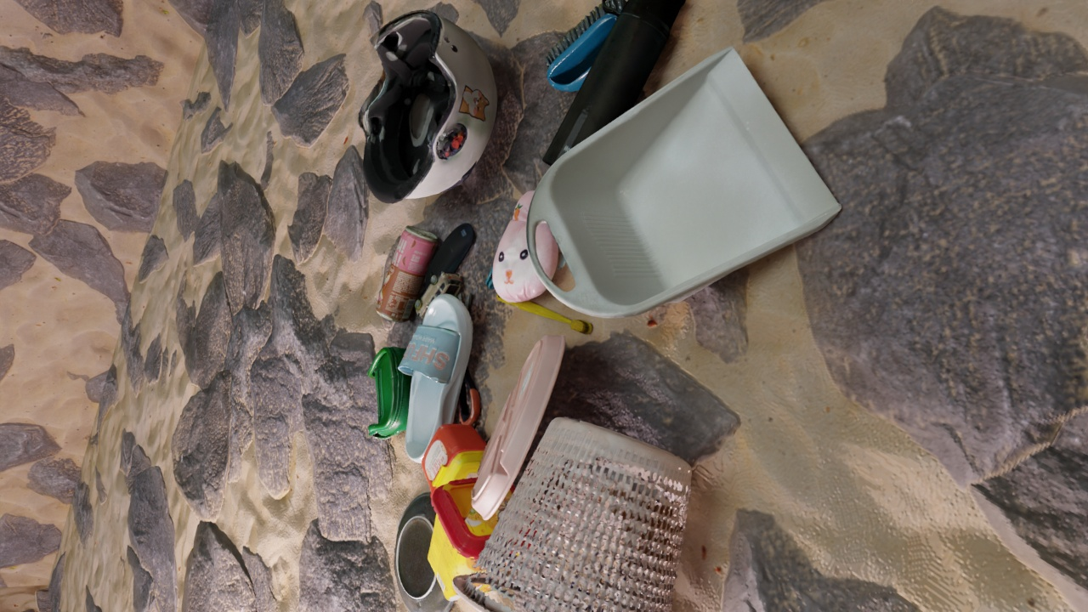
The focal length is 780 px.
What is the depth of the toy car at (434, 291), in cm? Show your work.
Endpoints: (414, 306), (462, 278)
True span: about 8.4 cm
Apparent span = sqrt((462 - 414)^2 + (306 - 278)^2) = 56 px
Depth = focal length * true span / apparent span = 780 * 8.4 / 56 = 117.0 cm
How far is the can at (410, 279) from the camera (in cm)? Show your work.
Endpoints: (421, 230), (387, 320)
True span: about 15.3 cm
Apparent span = sqrt((421 - 387)^2 + (320 - 230)^2) = 96 px
Depth = focal length * true span / apparent span = 780 * 15.3 / 96 = 124.3 cm
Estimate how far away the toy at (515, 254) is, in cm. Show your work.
Endpoints: (534, 191), (491, 285)
True span: about 13.6 cm
Apparent span = sqrt((534 - 491)^2 + (285 - 191)^2) = 103 px
Depth = focal length * true span / apparent span = 780 * 13.6 / 103 = 103.0 cm
